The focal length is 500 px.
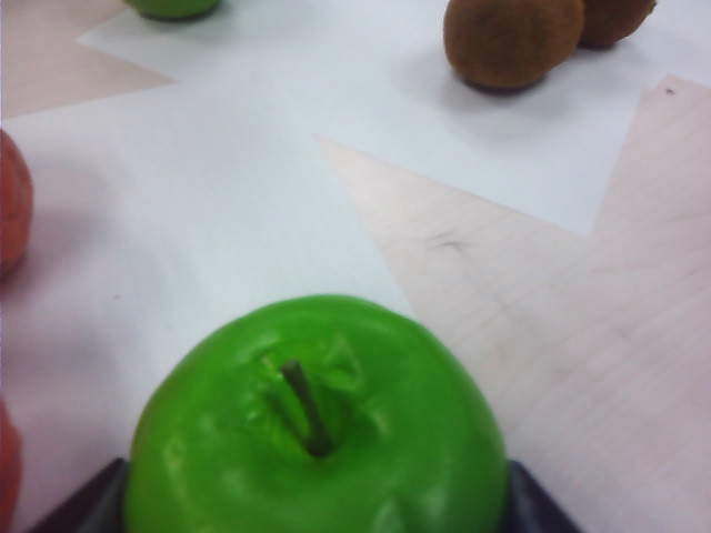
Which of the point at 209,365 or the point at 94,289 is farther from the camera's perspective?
the point at 94,289

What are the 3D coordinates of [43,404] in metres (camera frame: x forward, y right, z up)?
(0.161, -0.102, -0.044)

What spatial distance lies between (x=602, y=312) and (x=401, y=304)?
2.96 inches

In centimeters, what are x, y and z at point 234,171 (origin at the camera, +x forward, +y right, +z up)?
(22.9, -5.9, 4.4)

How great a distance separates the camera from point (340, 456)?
0.092 m

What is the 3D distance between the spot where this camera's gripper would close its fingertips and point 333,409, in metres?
0.011

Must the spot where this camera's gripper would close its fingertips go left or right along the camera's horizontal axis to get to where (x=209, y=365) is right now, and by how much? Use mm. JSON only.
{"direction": "left", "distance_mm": 22}

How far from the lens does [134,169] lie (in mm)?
227

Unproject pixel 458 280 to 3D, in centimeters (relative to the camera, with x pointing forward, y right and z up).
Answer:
(19.6, 3.6, -0.5)

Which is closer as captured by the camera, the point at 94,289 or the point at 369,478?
the point at 369,478

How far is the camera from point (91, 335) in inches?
6.95

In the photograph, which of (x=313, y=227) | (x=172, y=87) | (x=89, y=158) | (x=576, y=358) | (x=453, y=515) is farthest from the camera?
(x=172, y=87)

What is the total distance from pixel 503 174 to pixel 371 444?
0.171 metres

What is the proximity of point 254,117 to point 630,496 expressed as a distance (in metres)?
0.221

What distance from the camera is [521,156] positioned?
24.0cm

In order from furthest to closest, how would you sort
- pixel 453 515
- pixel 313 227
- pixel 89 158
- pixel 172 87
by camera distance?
1. pixel 172 87
2. pixel 89 158
3. pixel 313 227
4. pixel 453 515

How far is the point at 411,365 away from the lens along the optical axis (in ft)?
0.338

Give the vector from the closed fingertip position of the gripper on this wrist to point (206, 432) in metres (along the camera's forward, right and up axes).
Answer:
(-0.004, -0.019, 0.008)

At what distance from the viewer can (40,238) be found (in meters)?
0.202

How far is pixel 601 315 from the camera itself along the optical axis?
0.189m

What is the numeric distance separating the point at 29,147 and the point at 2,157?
0.079 meters

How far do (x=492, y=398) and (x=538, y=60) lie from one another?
16.9 centimetres

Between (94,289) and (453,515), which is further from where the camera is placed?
(94,289)

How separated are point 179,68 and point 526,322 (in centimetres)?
22.5

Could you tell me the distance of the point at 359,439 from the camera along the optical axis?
93 mm

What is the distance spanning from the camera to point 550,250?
0.207 metres

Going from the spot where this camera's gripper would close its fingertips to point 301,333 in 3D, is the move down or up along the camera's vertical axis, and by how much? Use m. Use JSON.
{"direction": "up", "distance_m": 0.024}
